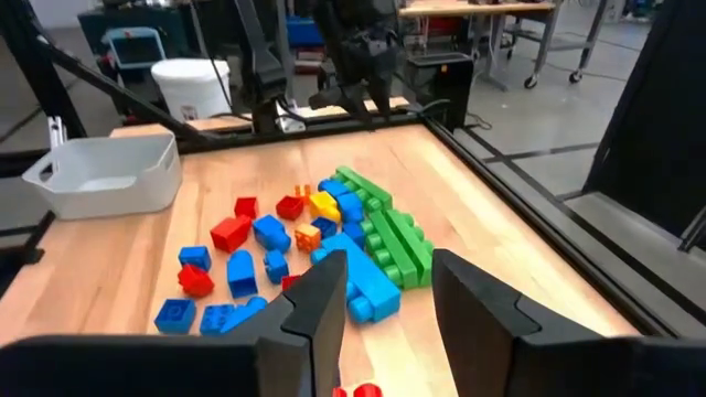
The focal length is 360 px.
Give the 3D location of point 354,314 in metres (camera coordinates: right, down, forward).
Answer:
(0.000, 0.128, 0.401)

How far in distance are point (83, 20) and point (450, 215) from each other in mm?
2852

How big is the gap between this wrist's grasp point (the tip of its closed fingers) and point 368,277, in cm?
32.6

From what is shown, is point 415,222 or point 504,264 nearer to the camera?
point 504,264

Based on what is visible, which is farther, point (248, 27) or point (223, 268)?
point (248, 27)

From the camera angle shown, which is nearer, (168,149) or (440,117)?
(168,149)

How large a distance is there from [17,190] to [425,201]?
276.7cm

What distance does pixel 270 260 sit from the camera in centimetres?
45.3

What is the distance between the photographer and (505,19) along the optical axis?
3546 millimetres

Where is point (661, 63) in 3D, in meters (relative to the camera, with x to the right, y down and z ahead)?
(1.439, -0.643, 1.662)

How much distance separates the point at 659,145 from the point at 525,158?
756 mm

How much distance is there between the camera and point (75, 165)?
629 mm

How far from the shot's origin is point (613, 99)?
127.77 inches

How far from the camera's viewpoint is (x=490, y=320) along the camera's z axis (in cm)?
6.7

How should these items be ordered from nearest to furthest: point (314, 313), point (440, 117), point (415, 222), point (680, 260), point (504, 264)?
point (314, 313)
point (504, 264)
point (415, 222)
point (440, 117)
point (680, 260)

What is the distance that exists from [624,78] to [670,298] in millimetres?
3011

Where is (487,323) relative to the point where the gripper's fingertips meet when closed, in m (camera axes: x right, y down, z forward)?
(0.015, 0.005, -0.041)

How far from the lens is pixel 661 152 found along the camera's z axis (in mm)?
1737

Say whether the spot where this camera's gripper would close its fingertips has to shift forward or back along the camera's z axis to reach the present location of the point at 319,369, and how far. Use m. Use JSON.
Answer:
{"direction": "back", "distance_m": 0.040}

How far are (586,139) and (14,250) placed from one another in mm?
3097

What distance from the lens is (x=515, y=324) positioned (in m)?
0.062

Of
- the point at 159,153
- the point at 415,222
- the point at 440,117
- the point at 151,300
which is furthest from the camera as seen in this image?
the point at 440,117

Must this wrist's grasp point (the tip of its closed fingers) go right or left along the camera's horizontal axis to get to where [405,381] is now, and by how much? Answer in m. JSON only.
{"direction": "right", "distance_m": 0.040}

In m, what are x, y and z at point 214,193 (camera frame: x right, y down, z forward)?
(-0.247, -0.012, 0.631)

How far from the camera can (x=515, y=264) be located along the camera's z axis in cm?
48.1

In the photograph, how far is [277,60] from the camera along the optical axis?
0.703 metres

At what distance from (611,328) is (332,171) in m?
0.481
